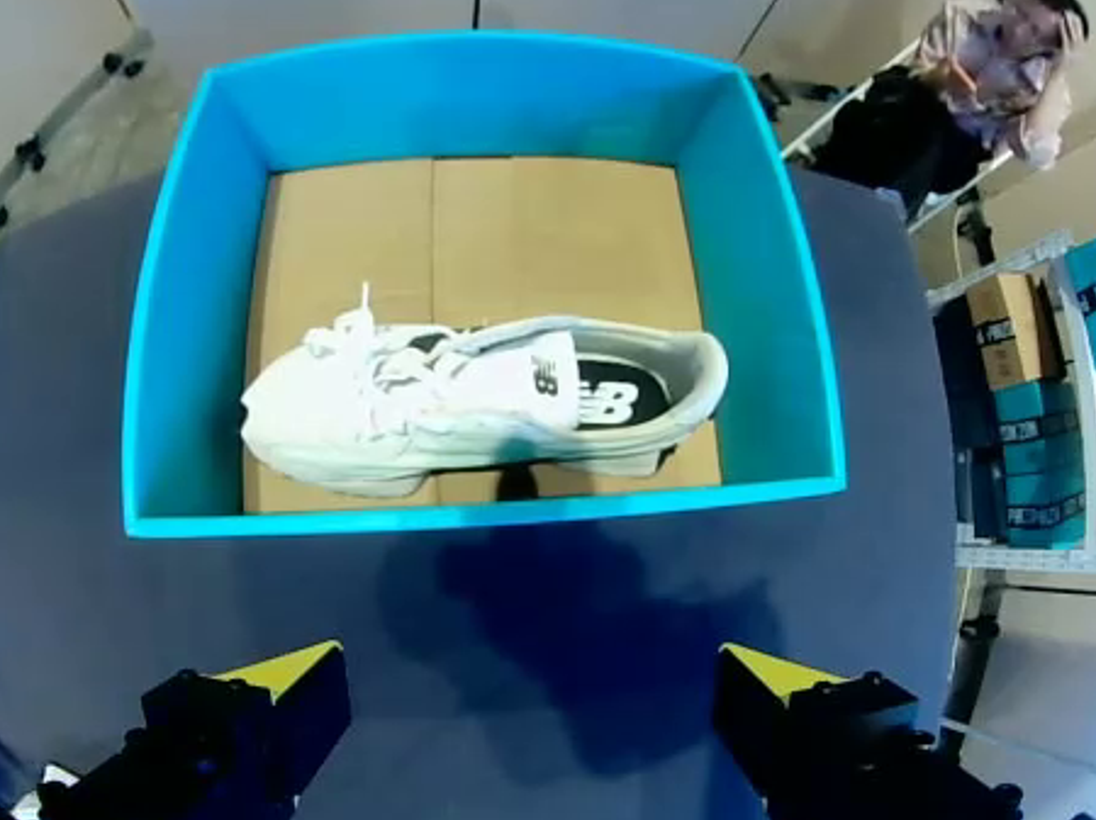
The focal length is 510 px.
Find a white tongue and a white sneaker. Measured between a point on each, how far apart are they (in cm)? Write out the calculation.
White tongue: at (529, 380), depth ≈ 25.6 cm
White sneaker: at (366, 410), depth ≈ 26.0 cm
Gap in the image plane ≈ 8.7 cm
Depth gap = 26.0 - 25.6 = 0.4 cm
Distance = √(gap in the image plane² + depth gap²) = √(8.7² + 0.4²) = 8.7 cm
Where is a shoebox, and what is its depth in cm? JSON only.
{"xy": [383, 118], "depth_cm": 30.6}
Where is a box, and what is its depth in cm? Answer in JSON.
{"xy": [476, 93], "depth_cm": 29.2}
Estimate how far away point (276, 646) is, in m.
0.324
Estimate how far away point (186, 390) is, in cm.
24.8
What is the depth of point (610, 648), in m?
0.356
